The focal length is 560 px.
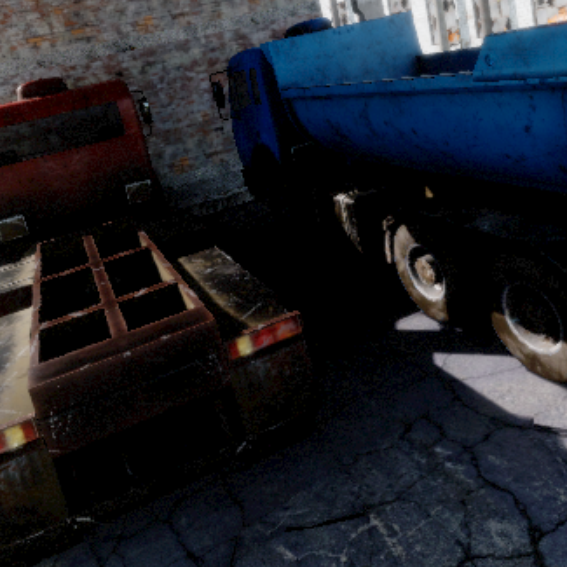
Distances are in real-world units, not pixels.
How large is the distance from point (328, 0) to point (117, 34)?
41.8 m

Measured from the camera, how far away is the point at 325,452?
542 cm

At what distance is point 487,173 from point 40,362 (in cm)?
483

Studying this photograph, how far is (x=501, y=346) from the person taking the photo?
6359 millimetres

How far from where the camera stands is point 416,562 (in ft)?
14.0

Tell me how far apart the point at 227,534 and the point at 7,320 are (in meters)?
3.17

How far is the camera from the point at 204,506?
5.11 meters

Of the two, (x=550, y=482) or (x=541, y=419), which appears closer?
(x=550, y=482)

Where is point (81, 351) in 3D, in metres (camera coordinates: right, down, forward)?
(-1.57, 0.49, 4.38)

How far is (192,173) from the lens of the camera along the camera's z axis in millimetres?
13807

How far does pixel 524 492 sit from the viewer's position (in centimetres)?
461

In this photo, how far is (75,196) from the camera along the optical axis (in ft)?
30.3

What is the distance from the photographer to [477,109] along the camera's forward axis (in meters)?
5.12

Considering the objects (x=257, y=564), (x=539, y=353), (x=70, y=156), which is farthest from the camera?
(x=70, y=156)

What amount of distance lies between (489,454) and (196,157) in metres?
10.6

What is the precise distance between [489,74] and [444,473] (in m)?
3.32

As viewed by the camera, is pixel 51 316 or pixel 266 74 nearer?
pixel 51 316

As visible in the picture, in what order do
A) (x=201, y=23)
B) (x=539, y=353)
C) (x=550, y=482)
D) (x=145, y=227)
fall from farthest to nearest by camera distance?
(x=201, y=23), (x=145, y=227), (x=539, y=353), (x=550, y=482)

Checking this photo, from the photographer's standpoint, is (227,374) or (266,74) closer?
(227,374)

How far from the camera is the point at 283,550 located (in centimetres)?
444

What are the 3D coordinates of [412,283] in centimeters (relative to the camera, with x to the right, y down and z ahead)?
(160, -7, 725)

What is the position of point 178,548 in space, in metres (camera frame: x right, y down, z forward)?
(-0.84, 2.00, 4.77)

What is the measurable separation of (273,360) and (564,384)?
284cm
